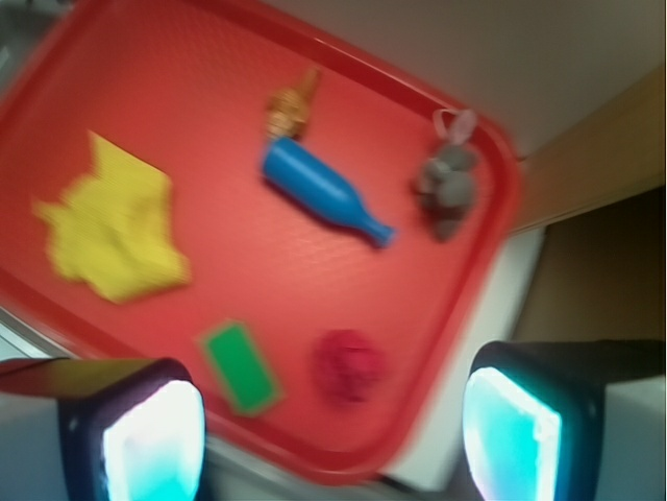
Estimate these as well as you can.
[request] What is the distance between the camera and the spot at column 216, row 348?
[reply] 9.8 inches
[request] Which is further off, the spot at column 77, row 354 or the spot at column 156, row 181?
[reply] the spot at column 156, row 181
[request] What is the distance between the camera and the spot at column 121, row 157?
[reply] 10.6 inches
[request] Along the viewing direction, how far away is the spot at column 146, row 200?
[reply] 10.4 inches
